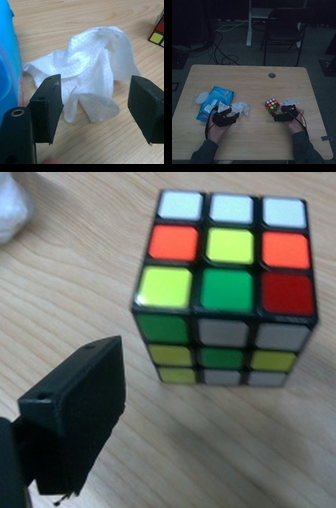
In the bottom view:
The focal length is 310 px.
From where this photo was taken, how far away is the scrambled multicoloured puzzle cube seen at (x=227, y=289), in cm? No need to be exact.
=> about 9 cm
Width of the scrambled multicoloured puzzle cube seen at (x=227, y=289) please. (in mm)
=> about 53 mm
